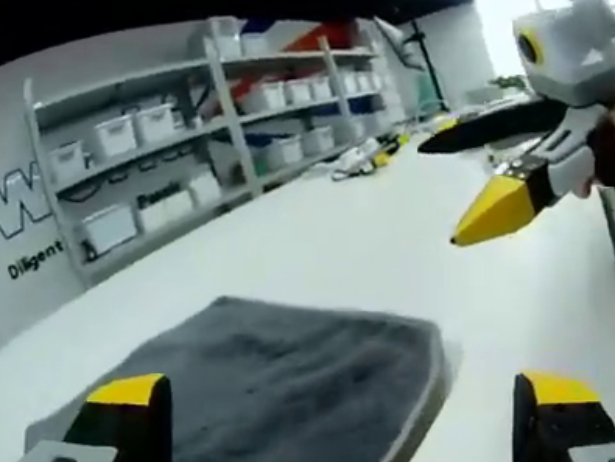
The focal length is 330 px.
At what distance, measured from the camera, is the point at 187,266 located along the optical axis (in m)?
0.721

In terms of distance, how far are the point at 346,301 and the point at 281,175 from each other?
2669 mm

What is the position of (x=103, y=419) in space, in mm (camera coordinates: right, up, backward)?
(-59, -52, -69)

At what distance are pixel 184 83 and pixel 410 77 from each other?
11.751 feet

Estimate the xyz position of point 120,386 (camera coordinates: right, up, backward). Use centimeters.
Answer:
(-6.2, -5.0, -8.7)

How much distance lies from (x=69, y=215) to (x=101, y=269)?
616mm

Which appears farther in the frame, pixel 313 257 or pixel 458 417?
pixel 313 257

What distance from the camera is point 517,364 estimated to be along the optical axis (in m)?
0.178

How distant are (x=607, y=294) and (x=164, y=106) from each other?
2519 millimetres

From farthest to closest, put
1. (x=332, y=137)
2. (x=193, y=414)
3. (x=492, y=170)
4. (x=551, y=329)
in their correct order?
1. (x=332, y=137)
2. (x=492, y=170)
3. (x=193, y=414)
4. (x=551, y=329)

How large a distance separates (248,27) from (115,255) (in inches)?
119.54

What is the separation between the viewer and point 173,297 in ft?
1.812

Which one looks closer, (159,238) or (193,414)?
(193,414)

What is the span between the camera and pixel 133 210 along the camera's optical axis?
2317 mm

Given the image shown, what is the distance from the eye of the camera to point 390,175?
90.8cm

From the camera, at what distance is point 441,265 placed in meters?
0.349

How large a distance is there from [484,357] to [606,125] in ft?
0.586

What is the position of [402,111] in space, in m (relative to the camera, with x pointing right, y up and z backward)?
(1.385, 1.799, -4.572)

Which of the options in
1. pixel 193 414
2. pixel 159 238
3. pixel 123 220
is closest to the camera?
pixel 193 414

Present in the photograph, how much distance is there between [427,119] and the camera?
1.634 m

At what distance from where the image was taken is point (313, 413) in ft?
0.662

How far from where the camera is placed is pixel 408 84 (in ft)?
15.448

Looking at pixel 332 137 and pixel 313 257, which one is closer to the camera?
pixel 313 257
